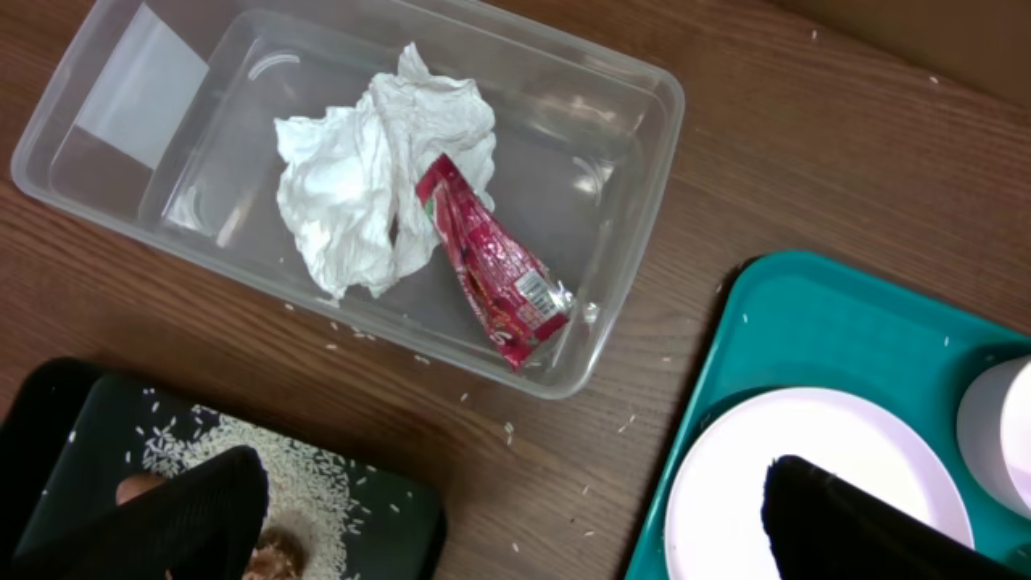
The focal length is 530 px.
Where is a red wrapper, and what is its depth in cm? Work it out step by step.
Pixel: (517, 300)
Edges: (421, 180), (546, 339)
Span in pixels = √((546 − 421)² + (339 − 180)²) = 202 px
True span ≈ 13.2 cm
Distance = focal length × true span / span in pixels = 530 × 13.2 / 202 = 34.6 cm
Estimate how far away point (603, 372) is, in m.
0.358
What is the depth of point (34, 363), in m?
0.357
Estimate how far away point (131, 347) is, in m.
0.359
